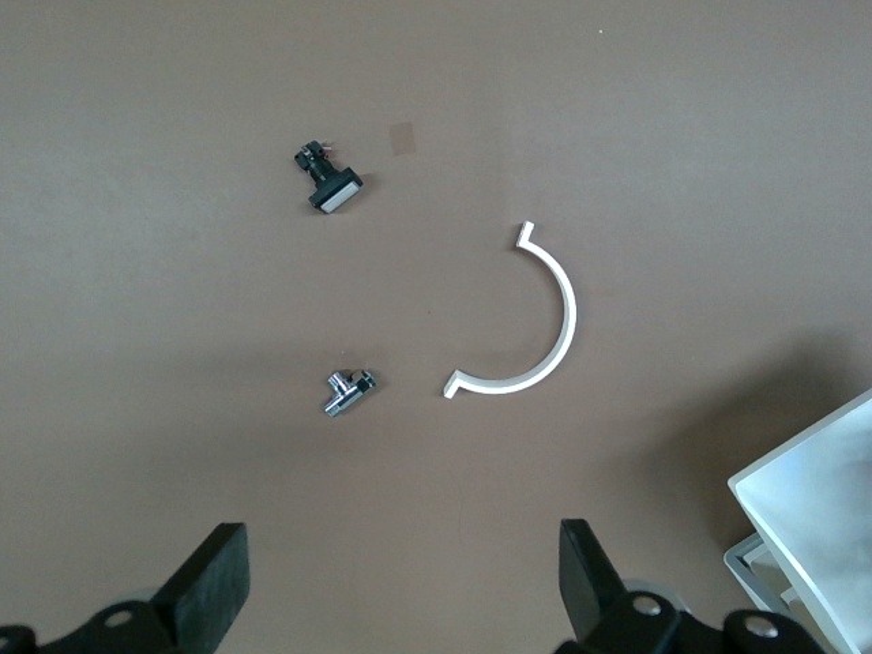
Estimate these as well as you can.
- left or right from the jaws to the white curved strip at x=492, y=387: Right
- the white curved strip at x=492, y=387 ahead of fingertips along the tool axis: 0.378 m
